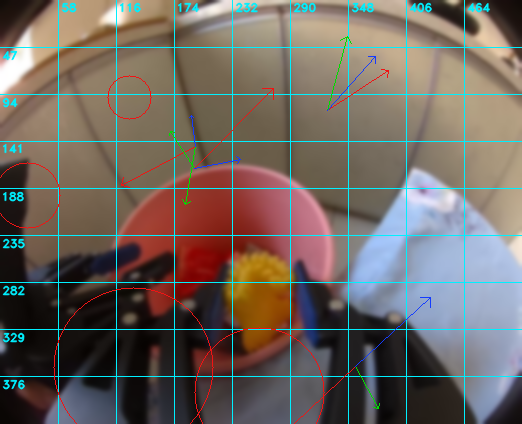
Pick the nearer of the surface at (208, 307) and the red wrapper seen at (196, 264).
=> The surface at (208, 307).
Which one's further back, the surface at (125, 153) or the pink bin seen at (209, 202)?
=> The surface at (125, 153).
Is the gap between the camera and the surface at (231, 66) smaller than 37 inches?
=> Yep.
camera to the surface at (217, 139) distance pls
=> 28.7 inches.
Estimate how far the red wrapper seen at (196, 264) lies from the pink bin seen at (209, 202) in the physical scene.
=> 3.7 inches.
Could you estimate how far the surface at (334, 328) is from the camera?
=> 2.6 inches.
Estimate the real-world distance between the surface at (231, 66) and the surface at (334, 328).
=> 25.5 inches.
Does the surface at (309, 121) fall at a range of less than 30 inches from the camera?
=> Yep.
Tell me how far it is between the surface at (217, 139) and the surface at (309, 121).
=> 14.5 inches.
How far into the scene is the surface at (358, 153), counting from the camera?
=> 21.5 inches.
